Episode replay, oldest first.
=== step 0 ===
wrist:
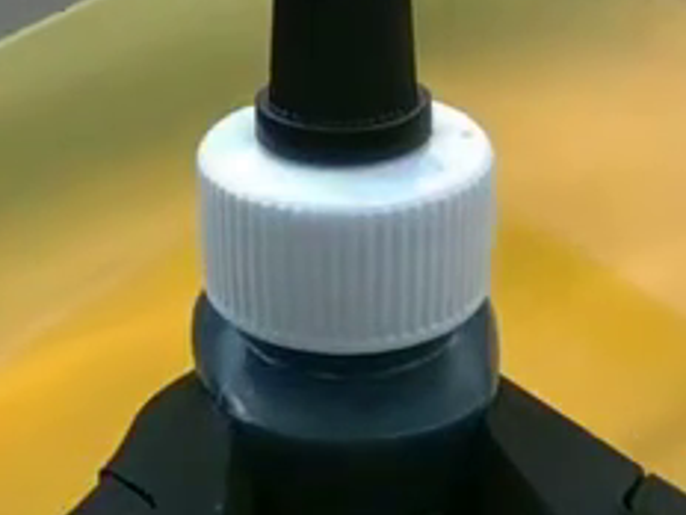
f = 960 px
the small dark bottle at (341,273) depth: 8cm
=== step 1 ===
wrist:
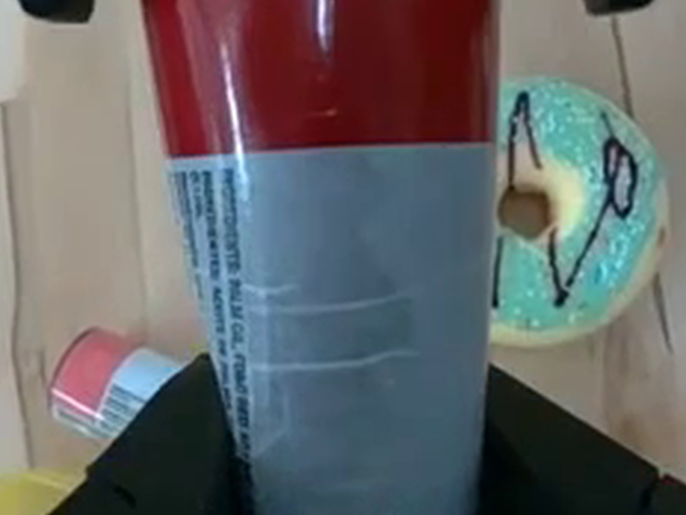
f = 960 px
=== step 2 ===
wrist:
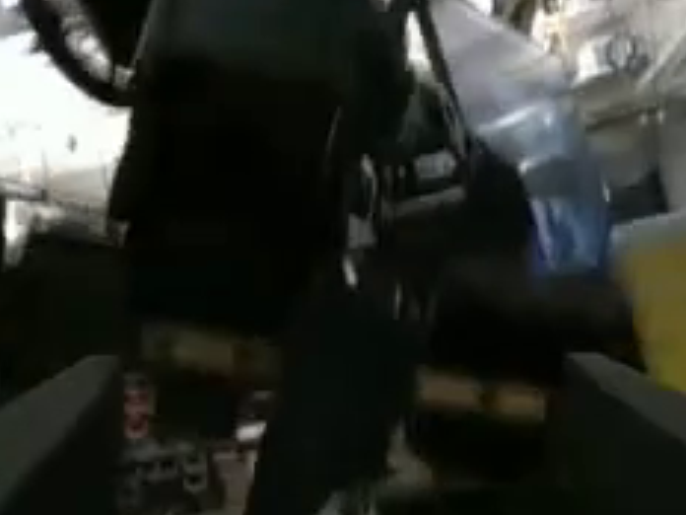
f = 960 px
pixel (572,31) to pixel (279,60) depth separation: 514cm
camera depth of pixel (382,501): 111cm
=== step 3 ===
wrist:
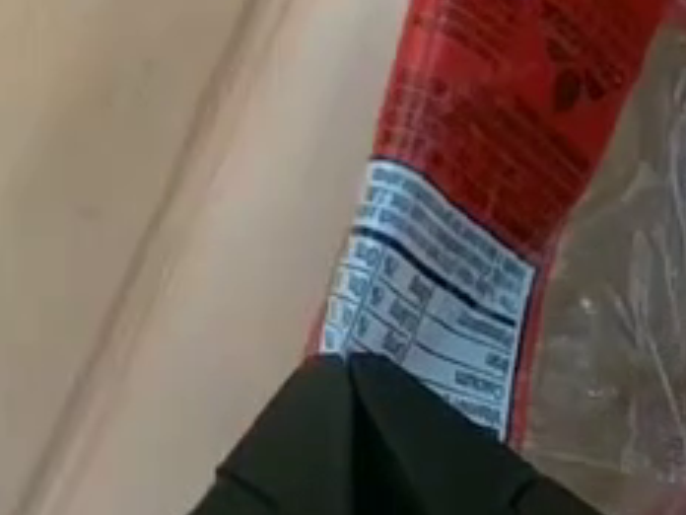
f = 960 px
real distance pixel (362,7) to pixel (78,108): 6cm
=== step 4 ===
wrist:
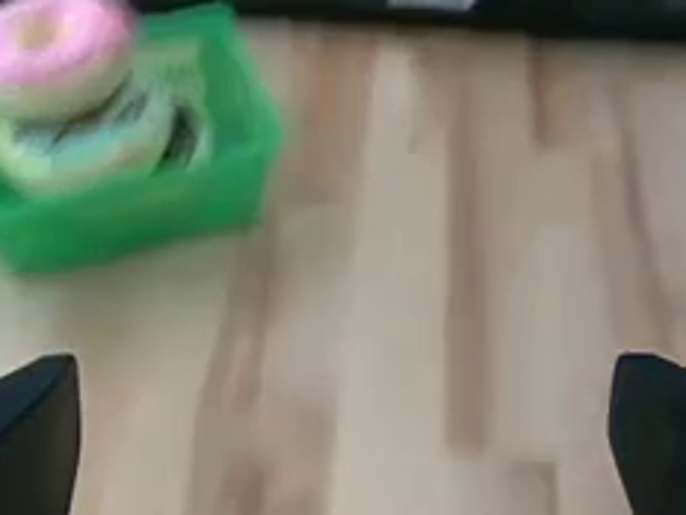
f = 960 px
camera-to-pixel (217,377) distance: 41cm
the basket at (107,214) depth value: 43cm
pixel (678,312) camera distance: 45cm
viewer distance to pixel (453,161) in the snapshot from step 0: 8cm
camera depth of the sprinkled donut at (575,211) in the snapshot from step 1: 29cm
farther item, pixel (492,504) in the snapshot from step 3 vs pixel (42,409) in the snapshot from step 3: pixel (42,409) in the snapshot from step 3
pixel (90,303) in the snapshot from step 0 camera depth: 22cm
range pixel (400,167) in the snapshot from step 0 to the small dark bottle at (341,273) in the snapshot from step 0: 1cm
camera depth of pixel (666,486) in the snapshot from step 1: 8cm
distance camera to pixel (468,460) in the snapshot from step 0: 9cm
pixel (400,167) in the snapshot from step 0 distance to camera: 8cm
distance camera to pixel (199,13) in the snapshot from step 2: 21cm
